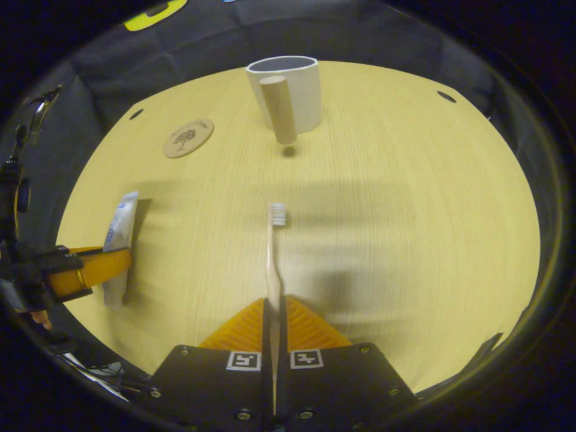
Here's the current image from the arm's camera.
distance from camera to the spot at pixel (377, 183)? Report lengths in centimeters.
About 17.6cm
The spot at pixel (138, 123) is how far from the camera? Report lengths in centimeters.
About 31.9cm
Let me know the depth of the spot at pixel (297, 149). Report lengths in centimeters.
About 20.5cm
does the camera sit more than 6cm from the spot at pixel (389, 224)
Yes
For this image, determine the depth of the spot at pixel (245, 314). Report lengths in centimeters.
About 11.2cm
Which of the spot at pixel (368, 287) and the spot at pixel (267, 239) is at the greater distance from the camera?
The spot at pixel (267, 239)
